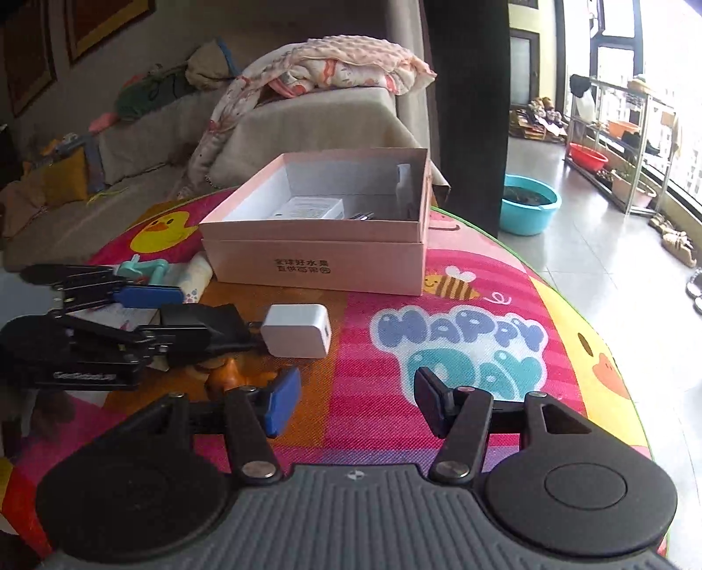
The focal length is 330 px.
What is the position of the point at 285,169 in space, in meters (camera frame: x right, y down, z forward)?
(-0.095, -0.171, 0.415)

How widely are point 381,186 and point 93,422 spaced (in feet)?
1.349

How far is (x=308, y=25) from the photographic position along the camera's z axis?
84.2 centimetres

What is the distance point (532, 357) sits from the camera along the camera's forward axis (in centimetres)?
21.7

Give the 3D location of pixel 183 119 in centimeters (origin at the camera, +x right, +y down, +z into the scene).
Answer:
(-66.3, -68.1, 100.0)

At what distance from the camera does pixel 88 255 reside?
67.2cm

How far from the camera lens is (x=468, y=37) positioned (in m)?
0.684

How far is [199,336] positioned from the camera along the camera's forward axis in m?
0.202

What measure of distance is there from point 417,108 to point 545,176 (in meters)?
1.626

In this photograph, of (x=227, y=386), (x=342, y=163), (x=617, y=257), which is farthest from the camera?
(x=617, y=257)

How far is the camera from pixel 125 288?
0.658ft

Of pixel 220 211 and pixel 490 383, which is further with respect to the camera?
pixel 220 211

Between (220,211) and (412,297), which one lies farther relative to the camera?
(220,211)

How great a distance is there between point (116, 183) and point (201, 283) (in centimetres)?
136.7

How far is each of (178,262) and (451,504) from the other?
390 millimetres

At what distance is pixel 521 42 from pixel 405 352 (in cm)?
371.6

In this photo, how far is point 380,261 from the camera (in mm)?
250

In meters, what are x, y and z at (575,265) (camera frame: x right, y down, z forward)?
(0.898, -0.123, 1.116)

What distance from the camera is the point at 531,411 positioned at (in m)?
0.077

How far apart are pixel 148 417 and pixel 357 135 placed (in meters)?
0.481

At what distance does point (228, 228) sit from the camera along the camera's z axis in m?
0.264

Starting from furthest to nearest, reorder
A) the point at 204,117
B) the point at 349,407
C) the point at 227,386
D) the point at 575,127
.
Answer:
the point at 575,127 > the point at 204,117 > the point at 349,407 > the point at 227,386

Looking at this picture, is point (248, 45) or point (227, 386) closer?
point (227, 386)
